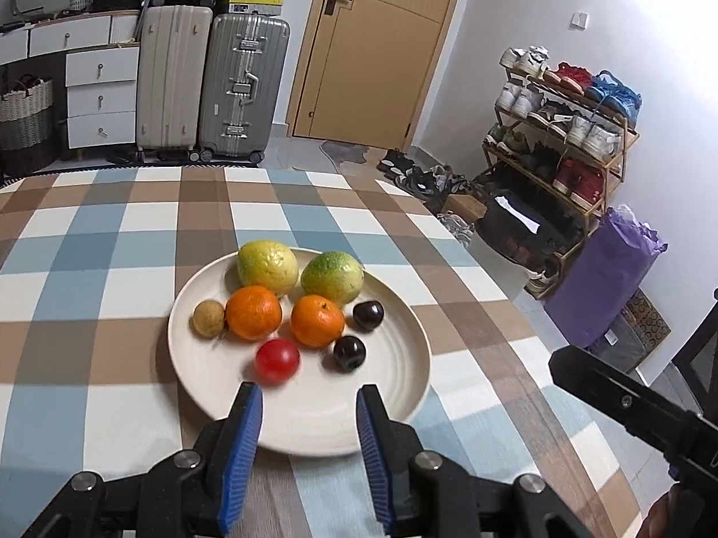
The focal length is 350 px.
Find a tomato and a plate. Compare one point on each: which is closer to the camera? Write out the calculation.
Tomato: pixel (276, 361), depth ≈ 22.7 cm
Plate: pixel (400, 386), depth ≈ 25.8 cm
Comparison: 22.7 < 25.8
Closer: tomato
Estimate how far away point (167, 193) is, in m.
0.42
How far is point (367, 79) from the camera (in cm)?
197.7
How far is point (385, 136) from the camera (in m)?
2.33
